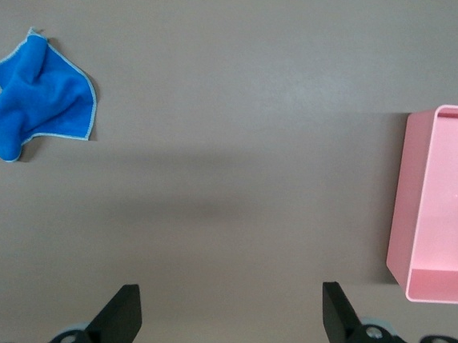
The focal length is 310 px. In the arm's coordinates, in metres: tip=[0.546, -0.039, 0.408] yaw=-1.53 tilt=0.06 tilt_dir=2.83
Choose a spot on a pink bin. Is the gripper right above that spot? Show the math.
Pink bin: pixel (411, 221)
Going straight down, the gripper lands at: (249, 169)
Offset right in the image ≈ 0.270 m
Offset up in the image ≈ -0.079 m
Image right, in the arm's axes = (cos(yaw), sin(yaw)) = (cos(-1.53), sin(-1.53)) = (0.041, -0.999)
Image up, in the arm's axes = (-sin(yaw), cos(yaw)) = (0.999, 0.041)
Move = offset right · image right + offset up · image up = 0.270 · (0.041, -0.999) + (-0.079) · (0.999, 0.041) = (-0.068, -0.273) m
Goal = tip + move = (0.546, -0.039) + (-0.068, -0.273) = (0.478, -0.312) m
Distance to move = √((-0.068)² + (-0.273)²) = 0.281 m
Lined up (within 0.02 m)? 0.281 ≥ 0.02, so no
